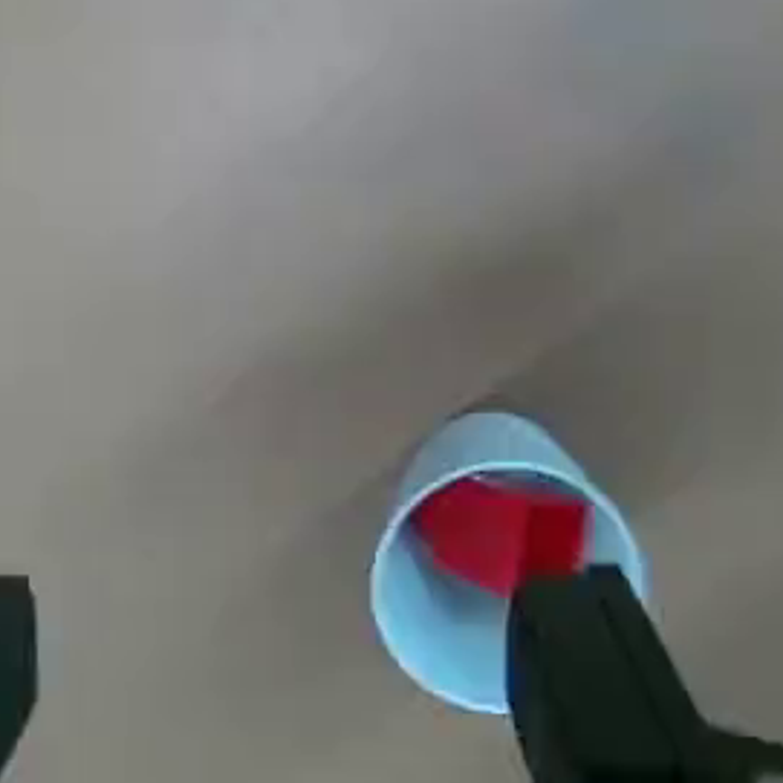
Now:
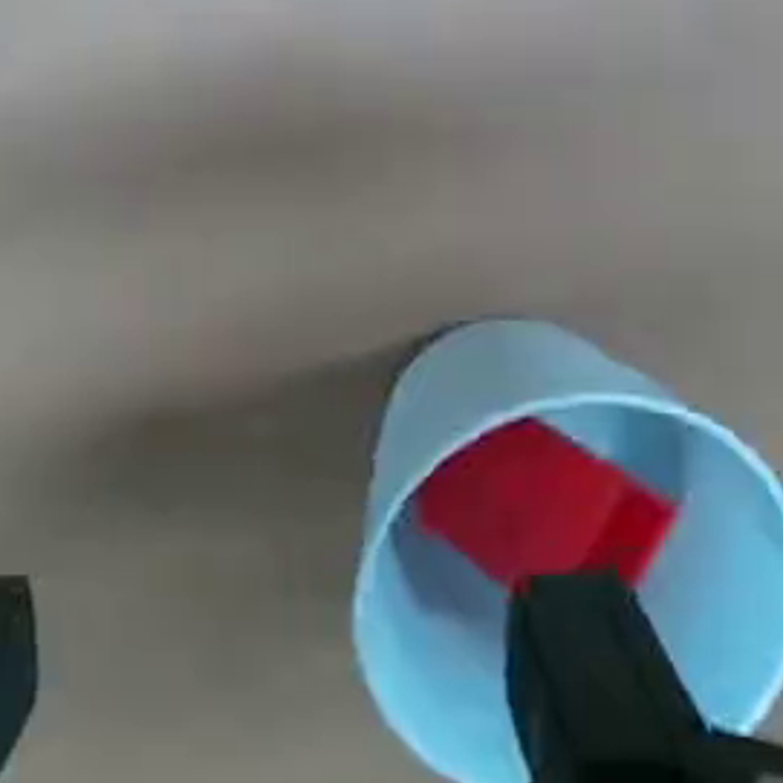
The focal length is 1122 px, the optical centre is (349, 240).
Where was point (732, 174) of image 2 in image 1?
[561, 271]
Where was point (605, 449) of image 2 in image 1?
[553, 472]
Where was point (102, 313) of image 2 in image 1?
[218, 503]
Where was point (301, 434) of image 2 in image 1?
[366, 531]
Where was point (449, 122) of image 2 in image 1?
[371, 312]
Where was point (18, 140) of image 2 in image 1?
[130, 422]
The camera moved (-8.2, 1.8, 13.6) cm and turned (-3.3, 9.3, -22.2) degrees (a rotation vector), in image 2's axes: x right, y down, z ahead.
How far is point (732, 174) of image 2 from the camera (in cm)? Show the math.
In image 1: (561, 271)
Lens distortion: small
With the camera's turn undone = (561, 271) rotated by (3.3, -9.3, 22.2) degrees = (366, 250)
Shift in x = 366 - 732 = -366 px
Pixels from centre = 366 - 349 = 17 px
Depth = (focal length × move right - pixels from centre × move ahead) / shift = (1122 × (-8.2) - 17 × 13.6) / (-366) = (-9200.4 - 231.2) / (-366) = -9431.6 / (-366) = 25.8 cm
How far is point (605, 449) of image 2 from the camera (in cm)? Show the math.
In image 1: (553, 472)
Lens distortion: small
With the camera's turn undone = (553, 472) rotated by (3.3, -9.3, 22.2) degrees = (284, 429)
Shift in x = 284 - 605 = -321 px
Pixels from centre = 284 - 349 = -65 px
Depth = (focal length × move right - pixels from centre × move ahead) / shift = (1122 × (-8.2) - (-65) × 13.6) / (-321) = (-9200.4 - (-884)) / (-321) = -8316.4 / (-321) = 25.9 cm
